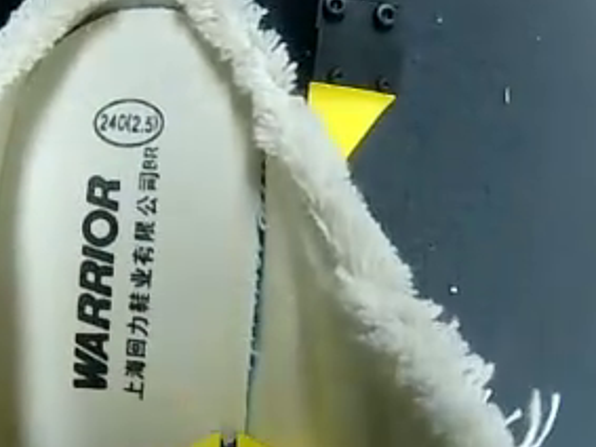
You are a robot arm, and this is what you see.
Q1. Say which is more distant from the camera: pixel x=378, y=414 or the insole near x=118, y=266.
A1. The insole near x=118, y=266

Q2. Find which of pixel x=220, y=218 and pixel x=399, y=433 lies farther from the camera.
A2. Pixel x=220, y=218

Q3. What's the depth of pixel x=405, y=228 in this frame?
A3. Roughly 13.2 centimetres

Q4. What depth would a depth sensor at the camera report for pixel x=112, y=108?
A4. Roughly 10.1 centimetres

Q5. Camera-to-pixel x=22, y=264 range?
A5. Roughly 9.2 centimetres

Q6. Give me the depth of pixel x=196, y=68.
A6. Roughly 10.4 centimetres

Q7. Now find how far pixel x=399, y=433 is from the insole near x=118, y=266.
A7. Roughly 7.1 centimetres

